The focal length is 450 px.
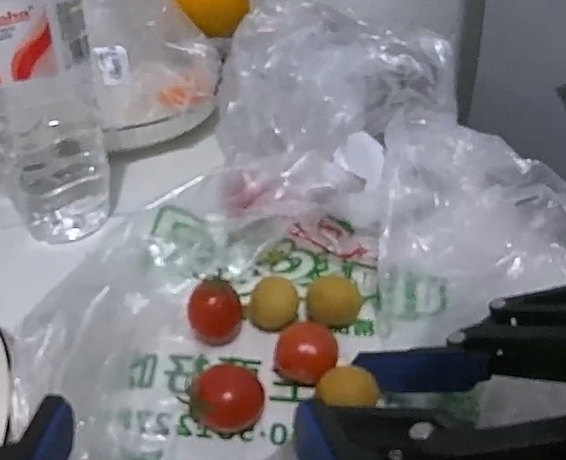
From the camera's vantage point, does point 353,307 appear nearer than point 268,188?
Yes

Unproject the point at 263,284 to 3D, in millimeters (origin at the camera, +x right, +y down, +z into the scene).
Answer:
(-9, 26, 209)

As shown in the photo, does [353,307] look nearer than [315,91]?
Yes

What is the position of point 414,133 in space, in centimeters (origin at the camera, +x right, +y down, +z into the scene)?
(8.2, -6.0, 26.1)

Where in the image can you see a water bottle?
[39, 104]

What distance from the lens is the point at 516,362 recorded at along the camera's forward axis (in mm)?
147

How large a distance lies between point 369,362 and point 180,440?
3.28 inches

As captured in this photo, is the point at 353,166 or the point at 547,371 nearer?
the point at 547,371

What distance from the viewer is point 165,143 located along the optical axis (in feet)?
1.230

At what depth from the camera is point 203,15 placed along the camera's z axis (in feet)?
1.503

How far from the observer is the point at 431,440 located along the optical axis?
0.115m

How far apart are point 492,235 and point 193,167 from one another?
225 millimetres

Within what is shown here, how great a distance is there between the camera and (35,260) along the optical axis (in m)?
0.242

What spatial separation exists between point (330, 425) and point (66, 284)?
0.394ft

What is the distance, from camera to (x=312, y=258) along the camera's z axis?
0.259m

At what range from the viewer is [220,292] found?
0.194m

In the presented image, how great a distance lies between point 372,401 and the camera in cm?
16.5

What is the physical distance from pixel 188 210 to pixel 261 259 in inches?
1.91
